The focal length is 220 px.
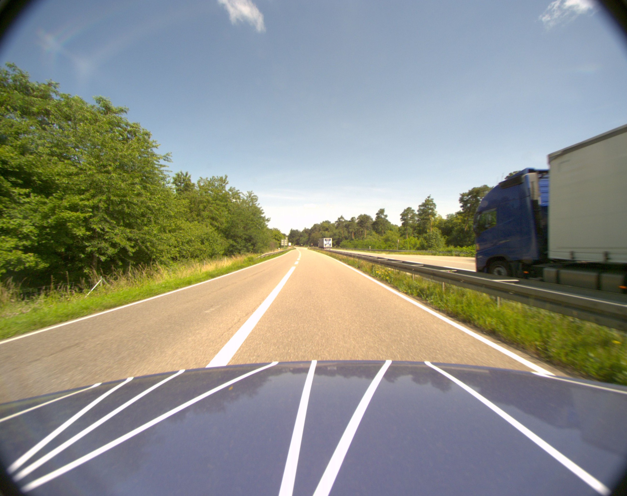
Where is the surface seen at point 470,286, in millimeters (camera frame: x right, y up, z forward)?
(4240, -983, 5976)

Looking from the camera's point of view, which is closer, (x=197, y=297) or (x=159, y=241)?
(x=197, y=297)

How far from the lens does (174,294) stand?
8482mm

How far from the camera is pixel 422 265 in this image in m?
19.3

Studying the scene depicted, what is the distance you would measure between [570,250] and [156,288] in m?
13.8

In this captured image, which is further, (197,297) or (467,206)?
(467,206)

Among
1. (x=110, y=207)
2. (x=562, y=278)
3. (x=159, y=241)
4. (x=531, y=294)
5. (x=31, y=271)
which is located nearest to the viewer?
(x=562, y=278)

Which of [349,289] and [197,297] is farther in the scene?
[349,289]

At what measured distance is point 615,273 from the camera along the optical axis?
4.94 metres

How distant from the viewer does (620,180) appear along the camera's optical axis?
18.0 ft

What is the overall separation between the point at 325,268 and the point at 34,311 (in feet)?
48.6

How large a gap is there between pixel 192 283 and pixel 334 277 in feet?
23.5

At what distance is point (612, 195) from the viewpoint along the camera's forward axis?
5478mm

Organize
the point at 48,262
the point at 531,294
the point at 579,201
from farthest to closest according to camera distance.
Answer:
1. the point at 48,262
2. the point at 531,294
3. the point at 579,201

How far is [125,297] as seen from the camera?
758cm

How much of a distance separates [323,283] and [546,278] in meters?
7.19

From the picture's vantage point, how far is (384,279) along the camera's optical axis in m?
10.3

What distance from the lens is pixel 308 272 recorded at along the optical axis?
14295 mm

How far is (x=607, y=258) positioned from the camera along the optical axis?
503cm

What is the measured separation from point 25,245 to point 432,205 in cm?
7957

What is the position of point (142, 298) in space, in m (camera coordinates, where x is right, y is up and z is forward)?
(-5.88, -1.63, 7.50)

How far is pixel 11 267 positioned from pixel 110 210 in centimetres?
513

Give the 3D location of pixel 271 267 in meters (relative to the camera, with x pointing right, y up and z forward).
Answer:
(-3.57, -1.36, 17.95)
